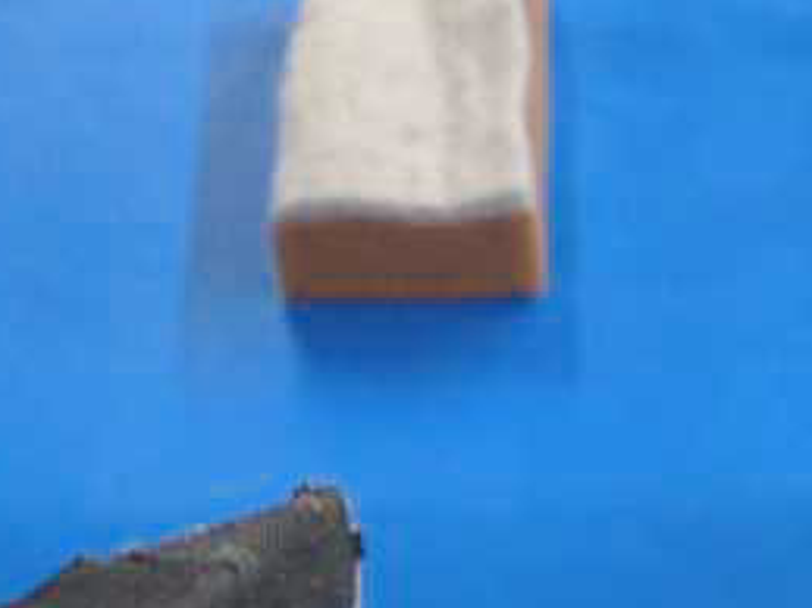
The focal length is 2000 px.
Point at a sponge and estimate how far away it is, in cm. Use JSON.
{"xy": [415, 114], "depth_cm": 42.4}
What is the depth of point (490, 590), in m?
0.383
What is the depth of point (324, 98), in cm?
42.3
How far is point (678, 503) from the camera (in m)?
0.399
